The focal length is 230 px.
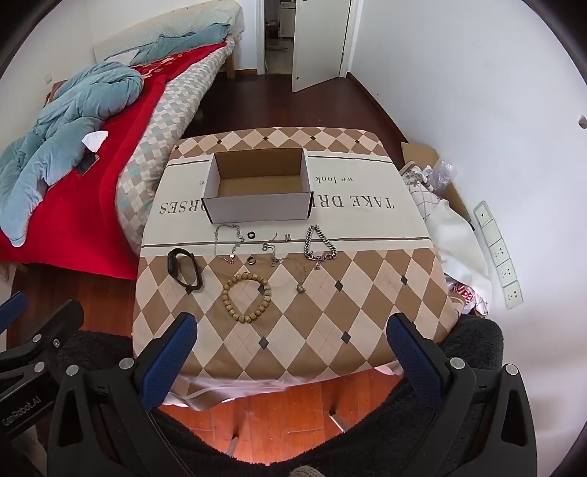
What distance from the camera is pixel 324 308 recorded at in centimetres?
33.7

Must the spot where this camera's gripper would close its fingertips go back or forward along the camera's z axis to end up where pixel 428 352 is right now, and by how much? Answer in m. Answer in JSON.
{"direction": "back", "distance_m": 0.060}

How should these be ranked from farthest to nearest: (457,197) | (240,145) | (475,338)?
(457,197)
(240,145)
(475,338)

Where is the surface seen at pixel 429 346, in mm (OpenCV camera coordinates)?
(56, 39, 73)

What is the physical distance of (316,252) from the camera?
0.380 meters

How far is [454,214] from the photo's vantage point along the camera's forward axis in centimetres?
77.3

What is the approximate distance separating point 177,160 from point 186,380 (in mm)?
486

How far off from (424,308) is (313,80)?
2.083m

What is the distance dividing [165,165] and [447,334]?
30.76 inches

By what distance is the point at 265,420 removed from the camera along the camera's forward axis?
586 mm

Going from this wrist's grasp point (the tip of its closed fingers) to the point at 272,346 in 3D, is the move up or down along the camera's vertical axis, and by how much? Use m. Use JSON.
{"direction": "down", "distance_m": 0.104}

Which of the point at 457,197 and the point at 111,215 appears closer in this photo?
the point at 111,215

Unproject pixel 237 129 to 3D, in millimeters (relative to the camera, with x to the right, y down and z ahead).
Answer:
(-348, -768, 1278)

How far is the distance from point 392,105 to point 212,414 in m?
1.993

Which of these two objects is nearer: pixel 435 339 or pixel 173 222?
pixel 435 339

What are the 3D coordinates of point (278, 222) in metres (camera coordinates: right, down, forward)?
(-0.024, -0.049, 0.406)

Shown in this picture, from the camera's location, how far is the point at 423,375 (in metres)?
0.066

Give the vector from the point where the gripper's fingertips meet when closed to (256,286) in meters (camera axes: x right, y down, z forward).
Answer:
(-0.055, 0.020, 0.219)

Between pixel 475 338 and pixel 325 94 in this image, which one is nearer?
pixel 475 338

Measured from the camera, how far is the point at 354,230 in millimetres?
405

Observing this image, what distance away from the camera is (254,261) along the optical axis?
1.195ft

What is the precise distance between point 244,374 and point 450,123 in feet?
4.125

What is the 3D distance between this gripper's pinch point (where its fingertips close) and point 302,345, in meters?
0.207

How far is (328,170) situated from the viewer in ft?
1.570

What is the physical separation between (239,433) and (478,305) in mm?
958

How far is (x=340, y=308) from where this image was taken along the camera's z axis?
13.27 inches

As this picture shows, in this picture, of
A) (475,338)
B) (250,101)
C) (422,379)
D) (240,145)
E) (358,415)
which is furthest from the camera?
(250,101)
